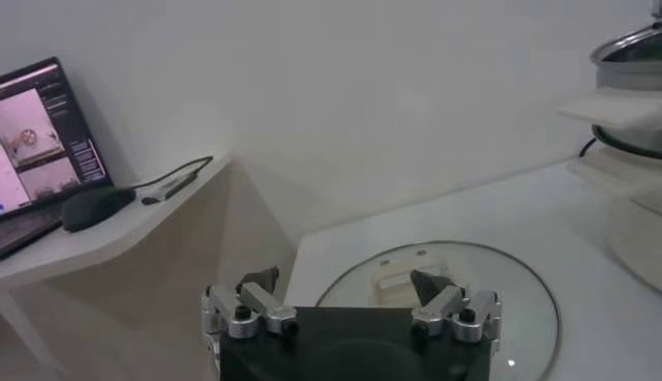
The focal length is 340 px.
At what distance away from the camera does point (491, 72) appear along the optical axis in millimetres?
566

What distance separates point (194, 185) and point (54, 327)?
2.179 ft

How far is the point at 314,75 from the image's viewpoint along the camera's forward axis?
0.586 metres

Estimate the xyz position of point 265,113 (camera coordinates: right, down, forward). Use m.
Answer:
(-0.122, -0.141, 0.614)

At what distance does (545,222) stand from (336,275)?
1.014ft

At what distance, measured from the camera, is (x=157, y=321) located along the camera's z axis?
788 millimetres

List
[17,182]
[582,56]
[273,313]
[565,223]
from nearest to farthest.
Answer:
[273,313], [565,223], [582,56], [17,182]

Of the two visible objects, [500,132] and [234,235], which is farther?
[234,235]

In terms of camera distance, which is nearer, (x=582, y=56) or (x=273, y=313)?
(x=273, y=313)

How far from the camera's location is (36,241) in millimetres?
457

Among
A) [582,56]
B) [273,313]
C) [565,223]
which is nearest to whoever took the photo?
[273,313]

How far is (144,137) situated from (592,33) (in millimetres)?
790

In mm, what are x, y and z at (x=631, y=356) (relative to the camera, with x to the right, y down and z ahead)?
(250, 137, 282)

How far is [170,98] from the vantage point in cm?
61.4

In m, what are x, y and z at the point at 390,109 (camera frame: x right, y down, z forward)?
(0.102, -0.145, 0.598)

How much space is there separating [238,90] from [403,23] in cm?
30.2

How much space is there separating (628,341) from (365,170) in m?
0.433

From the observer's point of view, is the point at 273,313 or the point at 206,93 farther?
the point at 206,93

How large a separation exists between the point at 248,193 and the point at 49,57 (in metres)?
0.423

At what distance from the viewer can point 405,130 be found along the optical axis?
0.610m

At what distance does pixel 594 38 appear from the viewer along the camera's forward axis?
535 mm

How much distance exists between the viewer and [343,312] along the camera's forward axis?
6.81 inches

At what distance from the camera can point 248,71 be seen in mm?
590
